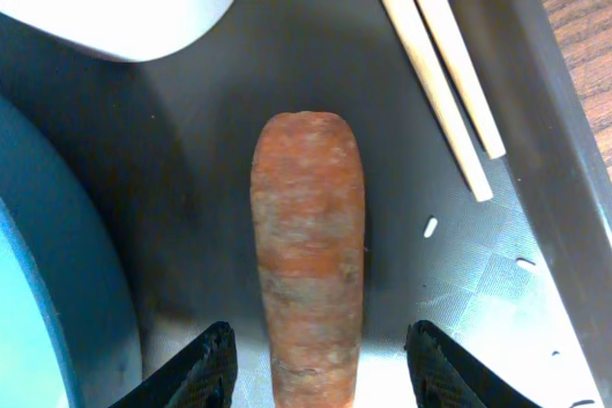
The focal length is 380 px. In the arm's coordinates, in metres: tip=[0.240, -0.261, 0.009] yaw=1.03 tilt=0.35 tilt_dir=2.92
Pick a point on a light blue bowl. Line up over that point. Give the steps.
Light blue bowl: pixel (69, 325)
Where the gripper would land: (314, 340)
Error right in the picture ≈ -0.044 m
Error up in the picture ≈ 0.013 m
Picture right, in the arm's axes = (cos(yaw), sin(yaw)) = (cos(1.03), sin(1.03)) = (0.515, 0.857)
Picture up, in the arm's axes = (-sin(yaw), cos(yaw)) = (-0.857, 0.515)
Move = error right × picture right + error up × picture up = -0.044 × (0.515, 0.857) + 0.013 × (-0.857, 0.515) = (-0.034, -0.031) m
Target = tip + move = (0.240, -0.261) + (-0.034, -0.031) = (0.206, -0.292) m
Distance to move = √((-0.034)² + (-0.031)²) = 0.046 m
Lined up before the move (within 0.02 m)? 0.046 ≥ 0.02, so no
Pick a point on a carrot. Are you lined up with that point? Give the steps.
Carrot: pixel (306, 171)
Where the gripper would land: (314, 340)
Error right in the picture ≈ -0.002 m
Error up in the picture ≈ 0.042 m
Picture right, in the arm's axes = (cos(yaw), sin(yaw)) = (cos(1.03), sin(1.03)) = (0.515, 0.857)
Picture up, in the arm's axes = (-sin(yaw), cos(yaw)) = (-0.857, 0.515)
Move = error right × picture right + error up × picture up = -0.002 × (0.515, 0.857) + 0.042 × (-0.857, 0.515) = (-0.037, 0.020) m
Target = tip + move = (0.240, -0.261) + (-0.037, 0.020) = (0.203, -0.241) m
Distance to move = √((-0.037)² + 0.020²) = 0.042 m
Lined up (within 0.02 m)? 0.042 ≥ 0.02, so no
